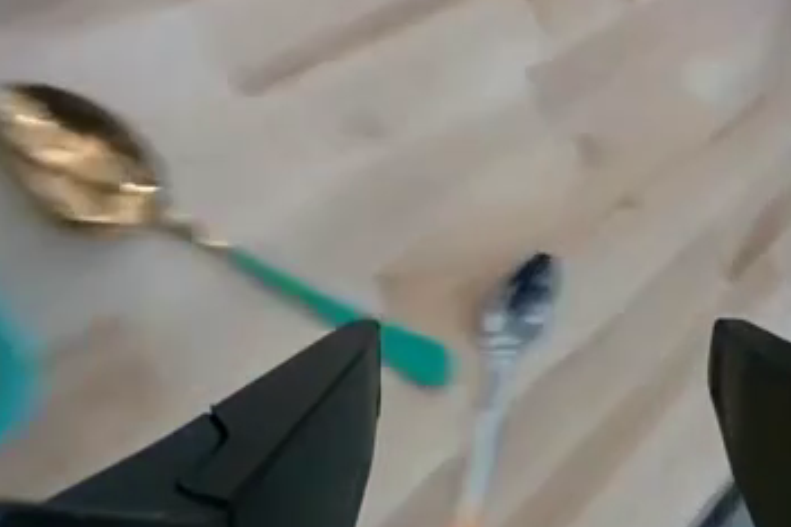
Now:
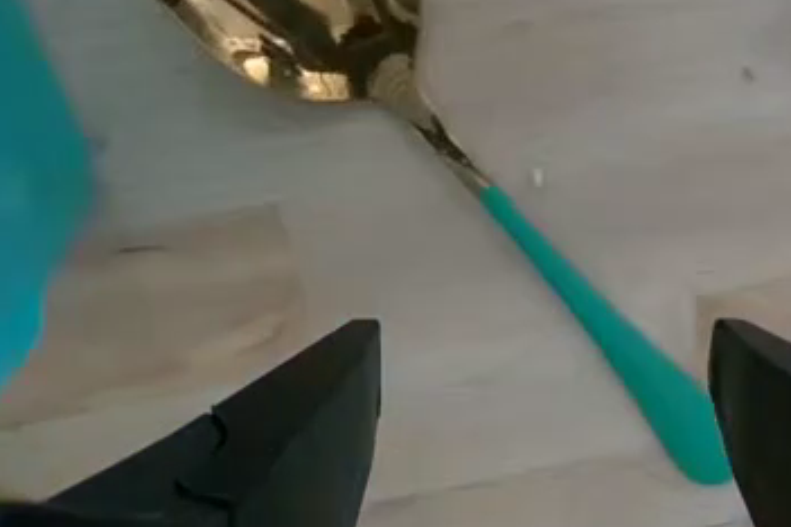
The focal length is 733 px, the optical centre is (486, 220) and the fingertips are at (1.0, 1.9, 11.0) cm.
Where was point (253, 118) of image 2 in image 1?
[78, 260]
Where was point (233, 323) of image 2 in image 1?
[109, 403]
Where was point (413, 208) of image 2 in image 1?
[196, 282]
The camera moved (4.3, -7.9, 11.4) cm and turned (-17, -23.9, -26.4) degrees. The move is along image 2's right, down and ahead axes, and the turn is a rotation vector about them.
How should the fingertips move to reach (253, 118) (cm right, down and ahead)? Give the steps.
Same point in image 1: (78, 260)
Lens distortion: small
Without the rotation = (78, 260) rotated by (17, 23.9, 26.4) degrees = (471, -57)
Parallax in x = 471 - 253 = 218 px
Pixels from centre = 471 - 486 = -15 px
Depth = (focal length * move right - pixels from centre * move ahead) / parallax = (733 * 4.3 - (-15) * 11.4) / 218 = (3151.9 - (-171)) / 218 = 3322.9 / 218 = 15.2 cm
Right of the camera = (x - centre x) * depth / focal length = (253 - 486) * 15.2 / 733 = -4.8 cm
Down from the camera = (y - centre y) * depth / focal length = (118 - 220) * 15.2 / 733 = -2.1 cm
Offset = (right, down, depth) - fingertips = (-4.8, -2.1, 15.2) - (1.0, 1.9, 11.0) = (-5.8, -4.0, 4.2) cm
Between the fingers? no
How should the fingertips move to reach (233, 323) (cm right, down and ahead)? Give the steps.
Same point in image 1: (109, 403)
Lens distortion: small
Without the rotation = (109, 403) rotated by (17, 23.9, 26.4) degrees = (447, 79)
Parallax in y = 79 - 323 = -244 px
Pixels from centre = 79 - 220 = -141 px
Depth = (focal length * move down - pixels from centre * move ahead) / parallax = (733 * (-7.9) - (-141) * 11.4) / (-244) = (-5790.7 - (-1607.4)) / (-244) = -4183.3 / (-244) = 17.1 cm
Right of the camera = (x - centre x) * depth / focal length = (233 - 486) * 17.1 / 733 = -5.9 cm
Down from the camera = (y - centre y) * depth / focal length = (323 - 220) * 17.1 / 733 = 2.4 cm
Offset = (right, down, depth) - fingertips = (-5.9, 2.4, 17.1) - (1.0, 1.9, 11.0) = (-6.9, 0.5, 6.1) cm
Between the fingers? no
